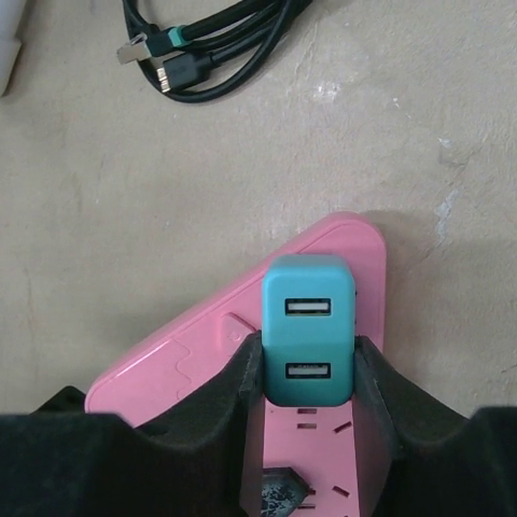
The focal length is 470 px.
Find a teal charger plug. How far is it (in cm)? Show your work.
Position in the image: (307, 285)
Edges: (262, 330), (354, 330)
Span in the image = 354 − 262 = 92 px
Actual span ≈ 2.5 cm
Depth = focal length × actual span ÷ span in the image = 470 × 2.5 ÷ 92 = 12.8 cm
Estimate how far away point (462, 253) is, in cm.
19.2
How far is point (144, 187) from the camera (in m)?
0.263
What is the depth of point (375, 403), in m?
0.091
